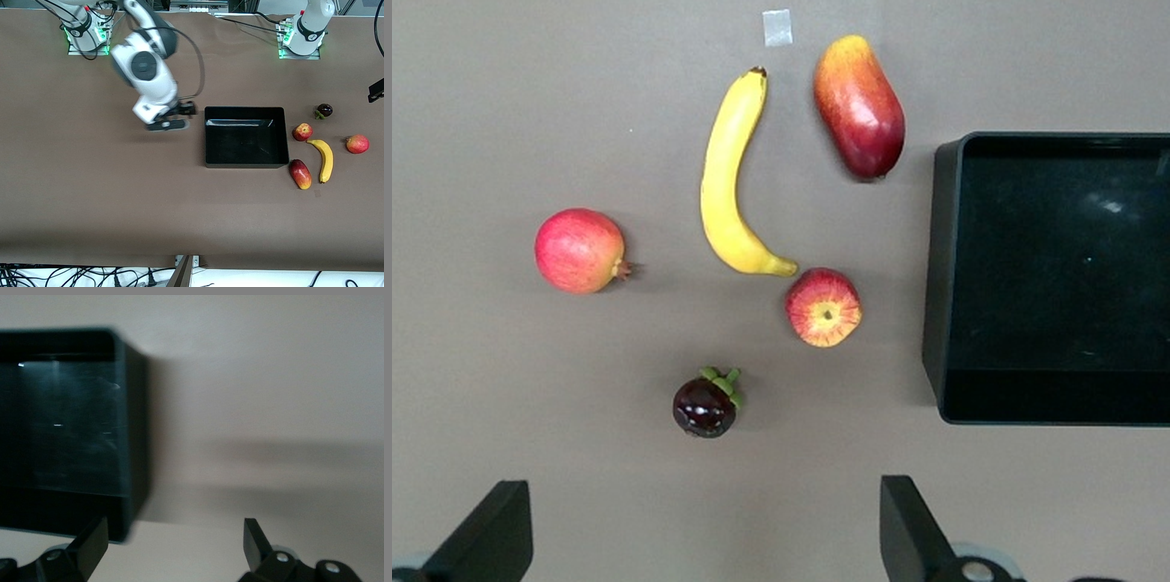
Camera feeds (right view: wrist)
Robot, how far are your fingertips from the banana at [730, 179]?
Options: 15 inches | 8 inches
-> 15 inches
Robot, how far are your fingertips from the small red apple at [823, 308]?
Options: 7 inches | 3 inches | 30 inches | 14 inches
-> 14 inches
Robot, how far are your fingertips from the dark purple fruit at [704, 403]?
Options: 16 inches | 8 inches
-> 16 inches
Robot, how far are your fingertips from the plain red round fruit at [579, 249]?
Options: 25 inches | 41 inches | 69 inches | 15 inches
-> 15 inches
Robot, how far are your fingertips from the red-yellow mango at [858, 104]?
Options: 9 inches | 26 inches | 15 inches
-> 15 inches
